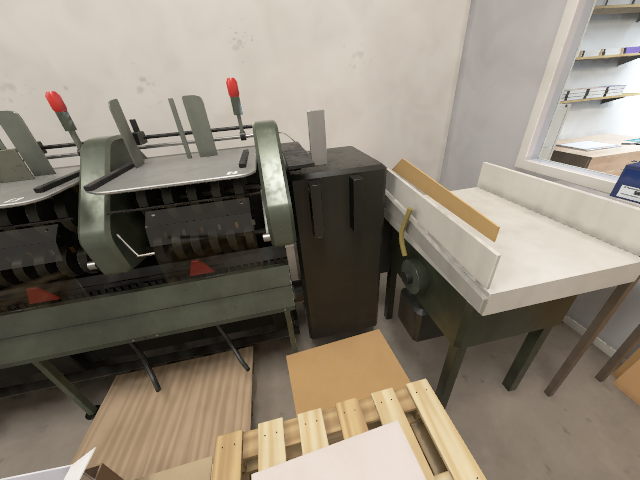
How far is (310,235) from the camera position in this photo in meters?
1.310

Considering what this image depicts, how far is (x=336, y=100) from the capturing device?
2.332m

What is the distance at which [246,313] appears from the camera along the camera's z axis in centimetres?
118.4

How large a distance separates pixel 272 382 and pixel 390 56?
2.788 m

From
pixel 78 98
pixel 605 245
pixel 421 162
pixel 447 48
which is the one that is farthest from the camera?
pixel 421 162

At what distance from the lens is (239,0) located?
1873 millimetres

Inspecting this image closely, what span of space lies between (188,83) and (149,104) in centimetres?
36.9

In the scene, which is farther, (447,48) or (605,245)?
(447,48)

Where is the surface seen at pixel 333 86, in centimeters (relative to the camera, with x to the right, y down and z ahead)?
(12.2, -138.7, 227.1)

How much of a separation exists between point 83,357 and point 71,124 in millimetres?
1509

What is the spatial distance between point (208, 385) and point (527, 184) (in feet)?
6.608

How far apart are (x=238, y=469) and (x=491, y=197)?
1650 millimetres

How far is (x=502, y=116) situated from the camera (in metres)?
2.049

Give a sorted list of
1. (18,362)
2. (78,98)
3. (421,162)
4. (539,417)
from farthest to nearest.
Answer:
(421,162) > (78,98) > (539,417) > (18,362)

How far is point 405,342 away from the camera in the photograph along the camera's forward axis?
178.3 cm

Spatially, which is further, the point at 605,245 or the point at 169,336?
the point at 169,336

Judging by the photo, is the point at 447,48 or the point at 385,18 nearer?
the point at 385,18

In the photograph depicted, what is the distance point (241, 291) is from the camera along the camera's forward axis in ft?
3.895

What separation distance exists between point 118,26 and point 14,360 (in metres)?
2.190

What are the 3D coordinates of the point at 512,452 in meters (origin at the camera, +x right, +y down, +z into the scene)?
(0.936, 1.034, 1.223)

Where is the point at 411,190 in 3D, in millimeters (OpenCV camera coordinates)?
(414, -224, 1136)

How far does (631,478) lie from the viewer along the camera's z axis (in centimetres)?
111.6

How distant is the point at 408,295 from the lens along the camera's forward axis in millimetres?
1423
